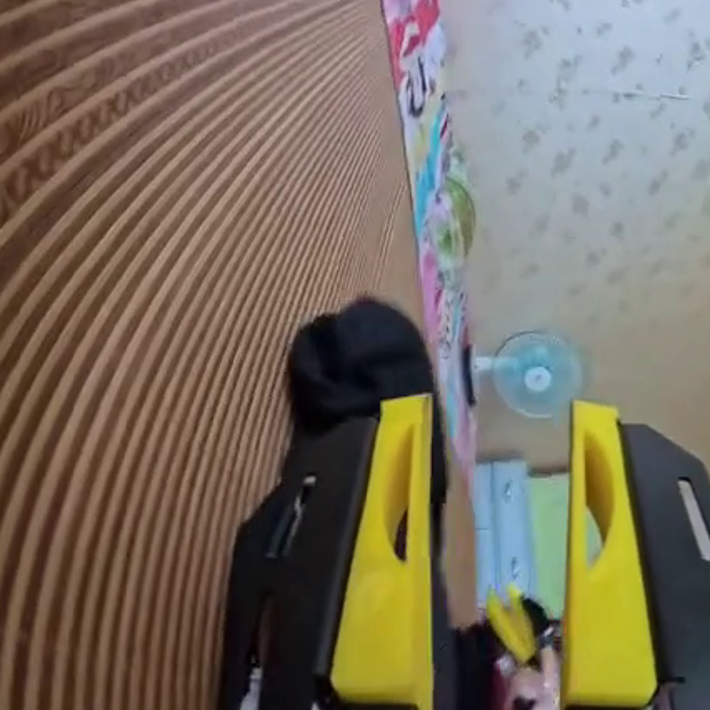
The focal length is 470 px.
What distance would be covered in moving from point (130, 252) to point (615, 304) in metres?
1.951

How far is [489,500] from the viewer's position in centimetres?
248.4

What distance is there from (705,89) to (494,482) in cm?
221.2

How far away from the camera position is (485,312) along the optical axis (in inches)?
74.44

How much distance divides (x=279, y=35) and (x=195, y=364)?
24.5 centimetres

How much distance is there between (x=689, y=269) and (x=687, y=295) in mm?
150

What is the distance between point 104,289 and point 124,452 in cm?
6.0

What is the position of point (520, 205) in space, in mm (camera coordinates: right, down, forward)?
(544, -529, 1523)

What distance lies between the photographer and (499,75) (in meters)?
1.226

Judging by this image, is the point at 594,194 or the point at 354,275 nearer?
the point at 354,275

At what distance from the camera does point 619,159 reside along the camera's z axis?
1.318m

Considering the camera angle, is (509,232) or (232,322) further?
(509,232)

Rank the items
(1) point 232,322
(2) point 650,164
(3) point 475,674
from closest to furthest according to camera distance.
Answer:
1. (1) point 232,322
2. (3) point 475,674
3. (2) point 650,164

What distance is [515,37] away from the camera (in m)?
1.135

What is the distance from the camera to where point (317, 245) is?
393 millimetres

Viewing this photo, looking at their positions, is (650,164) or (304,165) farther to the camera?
(650,164)

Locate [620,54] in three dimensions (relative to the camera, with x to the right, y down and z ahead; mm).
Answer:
(694, -923, 1082)

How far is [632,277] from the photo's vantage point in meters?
1.638

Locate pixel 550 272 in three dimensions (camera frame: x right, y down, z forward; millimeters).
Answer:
(736, -334, 1698)

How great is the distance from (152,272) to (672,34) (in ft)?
5.032

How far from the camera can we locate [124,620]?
0.151 m

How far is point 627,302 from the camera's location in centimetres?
172.7

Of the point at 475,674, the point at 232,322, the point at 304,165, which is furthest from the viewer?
the point at 475,674
